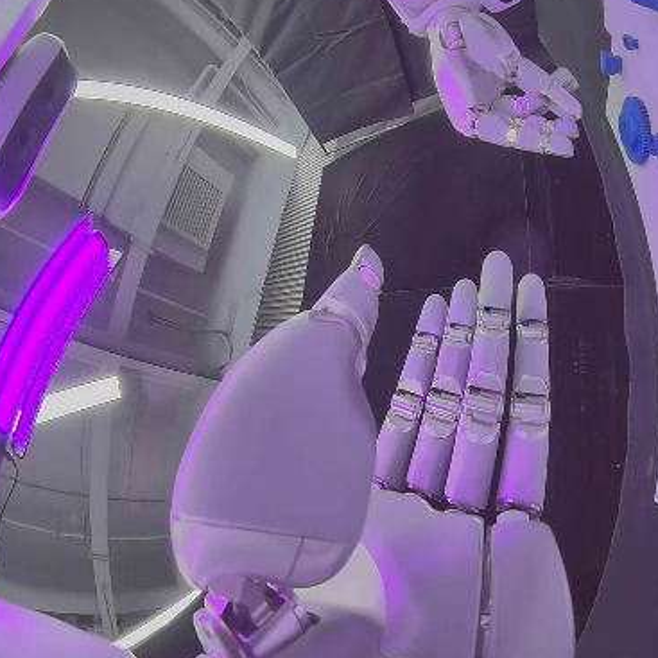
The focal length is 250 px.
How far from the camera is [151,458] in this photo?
1.33 metres

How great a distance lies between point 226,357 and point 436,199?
4.750 ft

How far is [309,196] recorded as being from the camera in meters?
1.42

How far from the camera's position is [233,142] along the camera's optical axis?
6.090 feet

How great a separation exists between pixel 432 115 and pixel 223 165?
166.5cm

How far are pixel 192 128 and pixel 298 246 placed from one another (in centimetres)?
114.5

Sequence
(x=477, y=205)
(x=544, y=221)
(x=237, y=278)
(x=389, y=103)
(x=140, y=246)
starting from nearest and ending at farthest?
(x=544, y=221), (x=477, y=205), (x=389, y=103), (x=140, y=246), (x=237, y=278)

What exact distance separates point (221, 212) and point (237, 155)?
49.7cm

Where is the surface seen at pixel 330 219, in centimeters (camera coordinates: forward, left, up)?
(120.3, -0.4, 44.6)

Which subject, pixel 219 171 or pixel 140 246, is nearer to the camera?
pixel 140 246

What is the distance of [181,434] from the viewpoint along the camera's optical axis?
1598 mm

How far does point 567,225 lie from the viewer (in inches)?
17.35

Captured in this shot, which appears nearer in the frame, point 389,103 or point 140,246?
point 389,103

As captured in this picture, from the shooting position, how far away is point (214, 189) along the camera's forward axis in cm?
174.1

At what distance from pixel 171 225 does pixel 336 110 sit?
1234 mm

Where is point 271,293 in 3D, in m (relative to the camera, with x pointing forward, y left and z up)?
(1.470, 0.350, 0.177)

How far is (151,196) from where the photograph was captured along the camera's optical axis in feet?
4.31

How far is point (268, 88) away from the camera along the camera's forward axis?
6.567ft

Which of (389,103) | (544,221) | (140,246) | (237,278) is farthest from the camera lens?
(237,278)

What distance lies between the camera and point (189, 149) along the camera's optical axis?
1460 mm

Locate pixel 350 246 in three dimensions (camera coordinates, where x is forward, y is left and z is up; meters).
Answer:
(1.057, -0.092, 0.293)

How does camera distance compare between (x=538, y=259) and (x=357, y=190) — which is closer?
(x=538, y=259)

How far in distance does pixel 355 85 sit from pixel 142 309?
5.429 ft
